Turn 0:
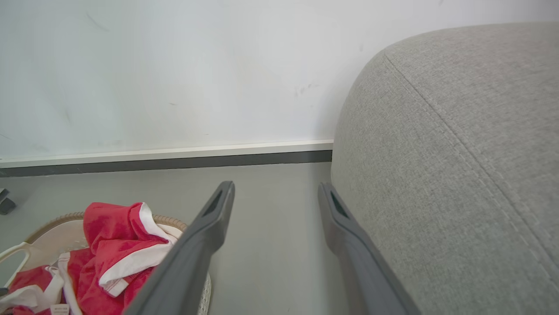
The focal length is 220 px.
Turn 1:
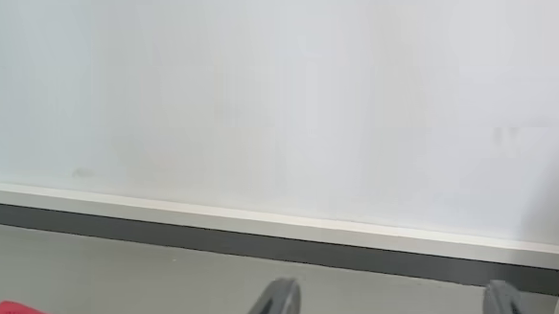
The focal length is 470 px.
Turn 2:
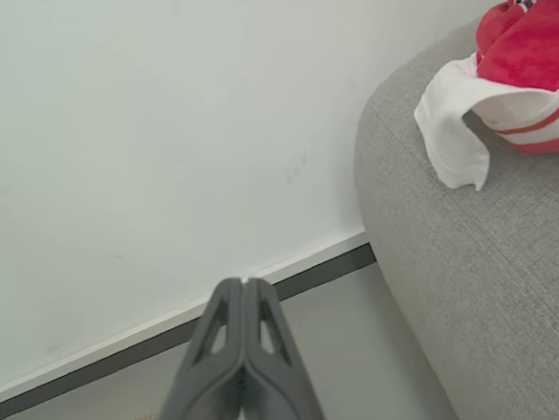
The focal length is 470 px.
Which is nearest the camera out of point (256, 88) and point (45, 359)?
Point (256, 88)
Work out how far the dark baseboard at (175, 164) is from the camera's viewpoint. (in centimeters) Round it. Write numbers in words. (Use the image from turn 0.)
Sixty centimetres
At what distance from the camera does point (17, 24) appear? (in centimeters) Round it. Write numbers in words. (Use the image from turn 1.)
Fifty-four centimetres
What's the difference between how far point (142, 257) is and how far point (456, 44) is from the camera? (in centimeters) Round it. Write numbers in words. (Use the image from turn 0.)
Ten centimetres
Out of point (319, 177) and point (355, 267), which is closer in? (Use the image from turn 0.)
Point (355, 267)
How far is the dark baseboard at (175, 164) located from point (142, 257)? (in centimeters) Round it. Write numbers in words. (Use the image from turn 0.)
Thirty-five centimetres
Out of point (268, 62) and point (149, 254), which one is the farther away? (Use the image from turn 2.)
Point (149, 254)
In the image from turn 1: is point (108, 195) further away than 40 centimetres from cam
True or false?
True
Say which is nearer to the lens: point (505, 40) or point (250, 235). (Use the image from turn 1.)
Point (505, 40)
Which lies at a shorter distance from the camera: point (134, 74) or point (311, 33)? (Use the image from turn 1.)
Point (311, 33)
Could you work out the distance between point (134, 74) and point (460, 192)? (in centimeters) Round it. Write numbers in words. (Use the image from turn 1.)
Thirty-four centimetres
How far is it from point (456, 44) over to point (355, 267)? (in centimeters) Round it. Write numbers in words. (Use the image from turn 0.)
Twenty-four centimetres
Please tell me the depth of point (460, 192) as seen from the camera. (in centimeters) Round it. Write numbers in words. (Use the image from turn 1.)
Forty-six centimetres
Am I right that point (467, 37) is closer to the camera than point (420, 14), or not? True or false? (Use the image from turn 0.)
True
